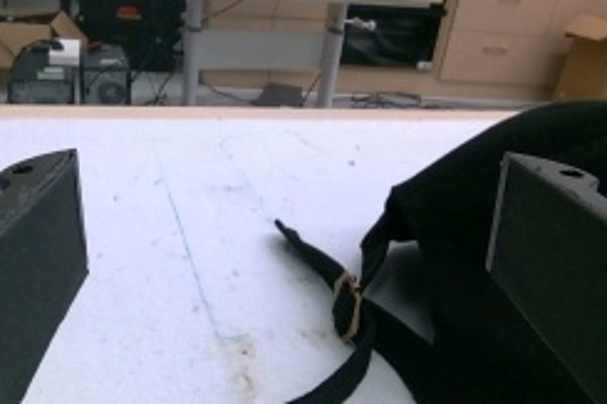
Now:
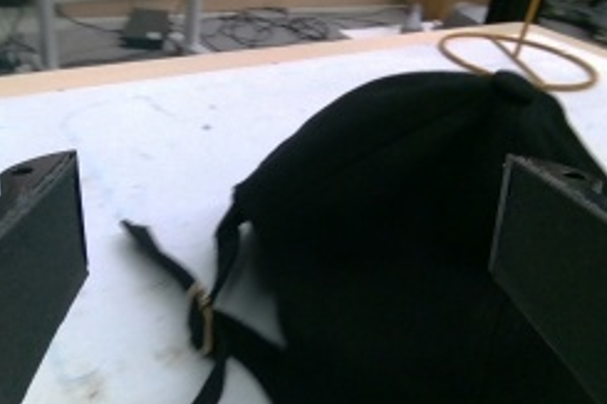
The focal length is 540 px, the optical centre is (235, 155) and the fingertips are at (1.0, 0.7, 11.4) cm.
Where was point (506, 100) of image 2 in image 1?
out of view
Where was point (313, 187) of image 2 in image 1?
[471, 190]
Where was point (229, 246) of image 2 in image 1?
[376, 252]
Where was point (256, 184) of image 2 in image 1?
[412, 187]
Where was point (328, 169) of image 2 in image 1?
[487, 175]
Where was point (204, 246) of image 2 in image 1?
[349, 255]
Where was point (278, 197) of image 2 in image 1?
[438, 193]
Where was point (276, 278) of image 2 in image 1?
[427, 278]
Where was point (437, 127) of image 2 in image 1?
[606, 143]
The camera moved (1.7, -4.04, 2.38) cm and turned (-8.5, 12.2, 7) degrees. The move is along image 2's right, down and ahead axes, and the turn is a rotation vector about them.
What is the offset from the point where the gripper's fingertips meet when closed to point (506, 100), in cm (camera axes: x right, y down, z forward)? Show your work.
In image 1: out of view, so can't triangulate
Estimated depth ≈ 19.1 cm
Right of the camera = (x - centre x) · depth / focal length = (506 - 235) · 19.1 / 540 = 9.6 cm
Down from the camera = (y - centre y) · depth / focal length = (100 - 155) · 19.1 / 540 = -1.9 cm
Offset = (right, down, depth) - fingertips = (9.6, -1.9, 19.1) - (1.0, 0.7, 11.4) = (8.6, -2.6, 7.7) cm
Between the fingers? no
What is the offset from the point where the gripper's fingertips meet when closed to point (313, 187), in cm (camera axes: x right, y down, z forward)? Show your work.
In image 1: (471, 190)
Lens distortion: small
With the camera's turn undone = (471, 190) rotated by (8.5, -12.2, -7) degrees = (342, 89)
Disparity in y = 89 - 187 = -98 px
Pixels from centre = 89 - 155 = -66 px
Depth = (focal length · move down - pixels from centre · move ahead) / disparity = (540 · (-4.04) - (-66) · 2.38) / (-98) = (-2181.6 - (-157.08)) / (-98) = -2024.52 / (-98) = 20.7 cm
Right of the camera = (x - centre x) · depth / focal length = (313 - 235) · 20.7 / 540 = 3.0 cm
Down from the camera = (y - centre y) · depth / focal length = (187 - 155) · 20.7 / 540 = 1.2 cm
Offset = (right, down, depth) - fingertips = (3.0, 1.2, 20.7) - (1.0, 0.7, 11.4) = (2.0, 0.5, 9.3) cm
Between the fingers? no
